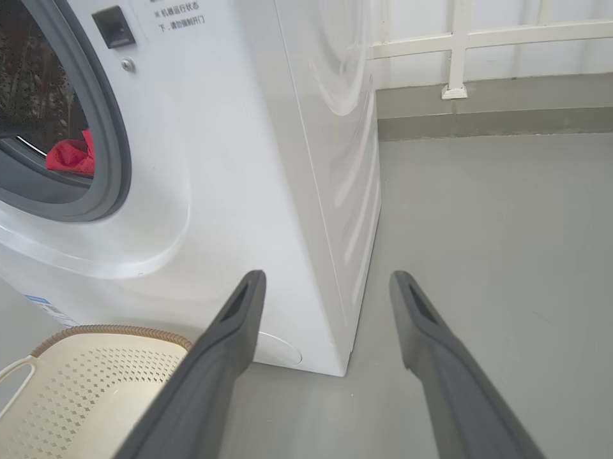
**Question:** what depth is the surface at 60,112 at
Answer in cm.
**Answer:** Roughly 48 centimetres.

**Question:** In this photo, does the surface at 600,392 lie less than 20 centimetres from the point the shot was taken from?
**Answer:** No.

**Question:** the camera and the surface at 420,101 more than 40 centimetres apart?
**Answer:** Yes.

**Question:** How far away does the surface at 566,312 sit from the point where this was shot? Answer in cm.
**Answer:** Roughly 43 centimetres.

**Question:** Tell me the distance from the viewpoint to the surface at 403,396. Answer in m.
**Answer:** Roughly 0.40 metres.

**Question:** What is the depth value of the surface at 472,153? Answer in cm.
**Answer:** Roughly 76 centimetres.

